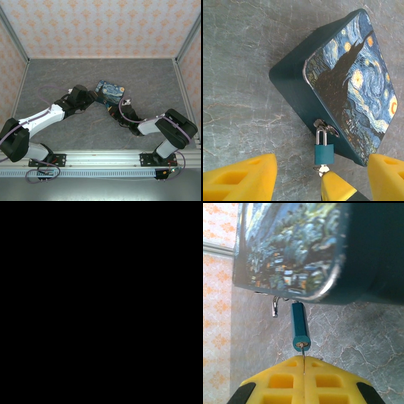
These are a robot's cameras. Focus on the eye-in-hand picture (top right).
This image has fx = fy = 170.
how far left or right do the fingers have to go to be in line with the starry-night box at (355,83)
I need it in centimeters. right 4 centimeters
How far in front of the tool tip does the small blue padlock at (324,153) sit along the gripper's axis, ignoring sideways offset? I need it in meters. 0.08 meters
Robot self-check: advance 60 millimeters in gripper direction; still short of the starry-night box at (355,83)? yes
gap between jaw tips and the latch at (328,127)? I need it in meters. 0.10 meters
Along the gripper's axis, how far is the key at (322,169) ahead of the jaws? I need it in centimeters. 8 centimeters
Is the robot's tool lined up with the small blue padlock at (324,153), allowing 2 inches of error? no
